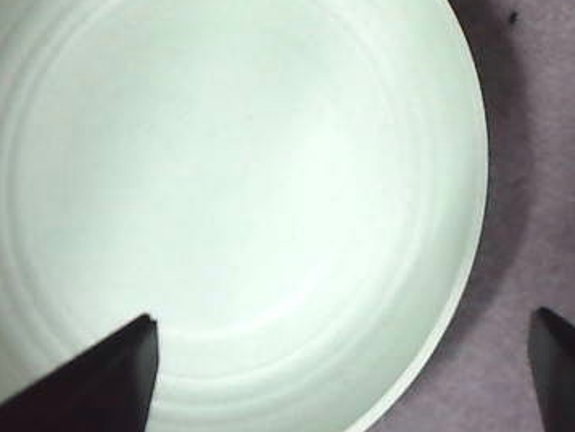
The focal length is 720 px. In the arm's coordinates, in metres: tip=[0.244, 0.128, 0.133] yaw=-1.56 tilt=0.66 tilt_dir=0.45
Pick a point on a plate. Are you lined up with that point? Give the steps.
Plate: pixel (203, 99)
Spot straight below the gripper: (437, 330)
Offset right in the image ≈ -0.085 m
Offset up in the image ≈ 0.078 m
Image right, in the arm's axes = (cos(yaw), sin(yaw)) = (cos(-1.56), sin(-1.56)) = (0.011, -1.000)
Image up, in the arm's axes = (-sin(yaw), cos(yaw)) = (1.000, 0.011)
Move = offset right * image right + offset up * image up = -0.085 * (0.011, -1.000) + 0.078 * (1.000, 0.011) = (0.077, 0.086) m
New position = tip + move = (0.244, 0.128) + (0.077, 0.086) = (0.321, 0.214) m
Distance to move = sqrt(0.077^2 + 0.086^2) = 0.115 m
Lined up (within 0.02 m)? 0.115 >= 0.02, so no
